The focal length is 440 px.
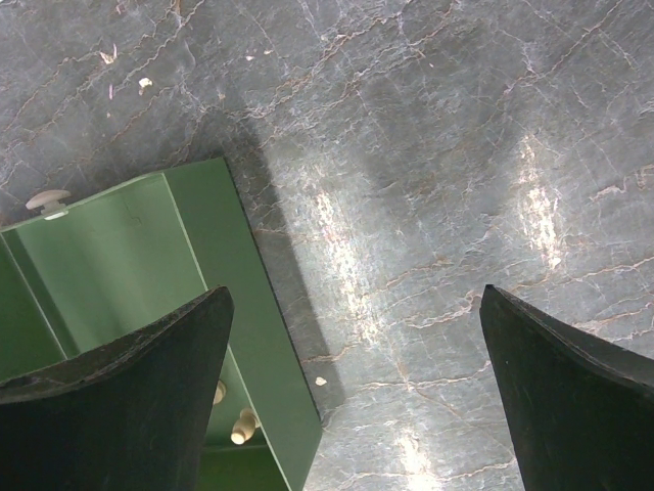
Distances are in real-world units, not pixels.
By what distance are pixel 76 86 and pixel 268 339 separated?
0.183m

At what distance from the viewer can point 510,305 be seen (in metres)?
0.120

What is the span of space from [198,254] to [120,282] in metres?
0.120

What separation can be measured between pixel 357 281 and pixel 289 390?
75 millimetres

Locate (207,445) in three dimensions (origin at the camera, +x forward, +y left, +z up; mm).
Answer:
(324, 85, -145)

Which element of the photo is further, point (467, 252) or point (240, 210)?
point (240, 210)

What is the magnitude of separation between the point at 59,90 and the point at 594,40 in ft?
0.939

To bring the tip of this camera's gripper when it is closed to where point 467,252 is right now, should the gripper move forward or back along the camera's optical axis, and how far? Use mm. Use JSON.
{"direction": "forward", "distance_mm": 82}

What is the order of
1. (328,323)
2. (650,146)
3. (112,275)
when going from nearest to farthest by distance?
(650,146)
(328,323)
(112,275)

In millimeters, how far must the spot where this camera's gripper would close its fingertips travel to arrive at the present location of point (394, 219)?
97

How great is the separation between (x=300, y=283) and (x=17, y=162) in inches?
7.76

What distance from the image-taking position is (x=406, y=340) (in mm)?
257

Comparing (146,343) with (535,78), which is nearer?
(146,343)

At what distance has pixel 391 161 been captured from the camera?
227mm

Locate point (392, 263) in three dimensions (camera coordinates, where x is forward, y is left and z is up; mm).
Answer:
(244, -37, -10)

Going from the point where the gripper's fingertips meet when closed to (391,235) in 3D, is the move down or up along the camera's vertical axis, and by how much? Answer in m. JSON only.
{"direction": "up", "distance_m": 0.023}

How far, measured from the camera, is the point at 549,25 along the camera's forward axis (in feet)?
0.618

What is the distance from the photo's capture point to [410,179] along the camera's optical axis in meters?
0.227

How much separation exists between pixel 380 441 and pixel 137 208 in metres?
0.213

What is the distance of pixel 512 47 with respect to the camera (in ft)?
0.641

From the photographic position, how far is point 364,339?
0.264 m

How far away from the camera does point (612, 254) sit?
0.210m

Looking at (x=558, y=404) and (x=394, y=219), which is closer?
(x=558, y=404)

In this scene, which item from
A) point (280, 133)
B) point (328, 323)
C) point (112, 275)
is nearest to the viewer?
point (280, 133)

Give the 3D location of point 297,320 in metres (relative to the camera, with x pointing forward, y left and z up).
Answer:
(0.273, 0.017, -0.046)

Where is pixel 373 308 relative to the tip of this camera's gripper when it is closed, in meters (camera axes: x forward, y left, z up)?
(0.107, -0.018, -0.019)

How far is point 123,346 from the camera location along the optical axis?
9.7cm
